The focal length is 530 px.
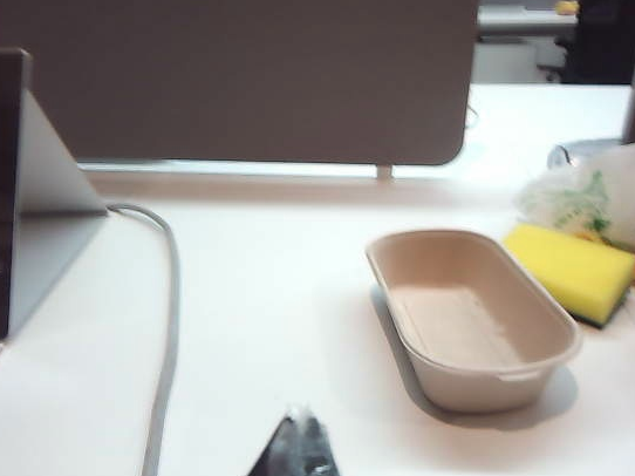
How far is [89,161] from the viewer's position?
0.75 m

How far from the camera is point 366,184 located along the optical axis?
0.69m

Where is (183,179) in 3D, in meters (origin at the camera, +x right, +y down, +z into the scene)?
(-0.178, -0.078, 0.719)

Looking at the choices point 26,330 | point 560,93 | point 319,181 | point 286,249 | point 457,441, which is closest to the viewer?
point 457,441

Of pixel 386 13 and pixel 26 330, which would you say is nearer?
pixel 26 330

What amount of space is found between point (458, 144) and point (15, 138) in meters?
0.47

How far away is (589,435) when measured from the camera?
0.31m

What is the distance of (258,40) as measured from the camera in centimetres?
62.6

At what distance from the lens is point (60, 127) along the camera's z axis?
718 millimetres

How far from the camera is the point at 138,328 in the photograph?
419 mm

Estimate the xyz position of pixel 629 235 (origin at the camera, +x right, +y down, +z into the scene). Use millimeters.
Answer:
(264, -2, 439)

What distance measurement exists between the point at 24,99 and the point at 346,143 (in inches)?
14.26

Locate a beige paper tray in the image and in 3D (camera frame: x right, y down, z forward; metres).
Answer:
[475, 320], at (0.122, 0.064, 0.408)

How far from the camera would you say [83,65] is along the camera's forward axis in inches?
26.40

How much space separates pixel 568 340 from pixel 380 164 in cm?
41.1

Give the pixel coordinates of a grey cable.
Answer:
(172, 328)

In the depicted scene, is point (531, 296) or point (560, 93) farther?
point (560, 93)

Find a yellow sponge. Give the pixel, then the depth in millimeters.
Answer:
(568, 272), 407 millimeters

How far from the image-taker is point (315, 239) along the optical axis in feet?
1.79

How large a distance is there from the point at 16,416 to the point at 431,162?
0.51 meters
